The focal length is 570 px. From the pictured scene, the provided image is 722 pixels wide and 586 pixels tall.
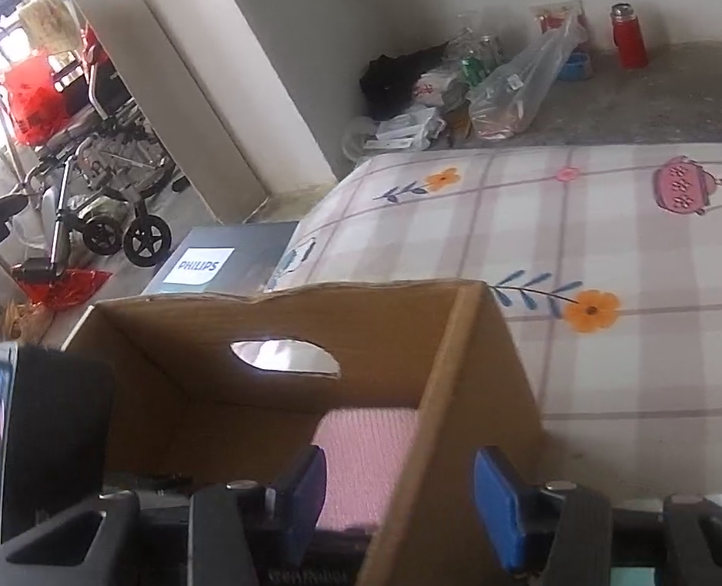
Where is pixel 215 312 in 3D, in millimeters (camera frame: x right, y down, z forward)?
(-90, 11, 353)

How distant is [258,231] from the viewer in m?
0.809

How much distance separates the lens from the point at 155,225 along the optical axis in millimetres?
1838

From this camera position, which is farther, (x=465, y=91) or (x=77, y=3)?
(x=465, y=91)

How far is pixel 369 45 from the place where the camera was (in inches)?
70.61

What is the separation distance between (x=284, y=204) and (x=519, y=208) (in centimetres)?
133.7

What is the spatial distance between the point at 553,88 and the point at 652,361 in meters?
1.512

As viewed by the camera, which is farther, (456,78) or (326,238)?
(456,78)

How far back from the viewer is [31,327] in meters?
1.992

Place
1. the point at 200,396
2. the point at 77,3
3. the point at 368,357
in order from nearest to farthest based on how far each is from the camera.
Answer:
the point at 368,357
the point at 200,396
the point at 77,3

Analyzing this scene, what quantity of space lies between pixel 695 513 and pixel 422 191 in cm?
49.9

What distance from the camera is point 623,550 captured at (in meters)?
0.080

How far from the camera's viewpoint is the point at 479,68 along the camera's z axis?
1631mm

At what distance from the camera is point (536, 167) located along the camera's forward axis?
19.68 inches

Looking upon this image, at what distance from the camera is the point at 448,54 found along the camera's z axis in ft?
5.665

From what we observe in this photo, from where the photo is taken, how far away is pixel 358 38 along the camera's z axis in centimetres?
174.0

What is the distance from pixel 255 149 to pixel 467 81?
2.215 feet

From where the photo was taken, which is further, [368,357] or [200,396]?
[200,396]

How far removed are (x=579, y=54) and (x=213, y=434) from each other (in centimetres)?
159.6

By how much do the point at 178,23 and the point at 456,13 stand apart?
879 mm

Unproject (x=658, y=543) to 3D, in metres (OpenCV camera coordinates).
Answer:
(0.048, 0.040, 0.078)

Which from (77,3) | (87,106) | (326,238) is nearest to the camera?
(326,238)

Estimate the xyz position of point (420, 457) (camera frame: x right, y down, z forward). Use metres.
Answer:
(0.018, 0.051, 0.176)
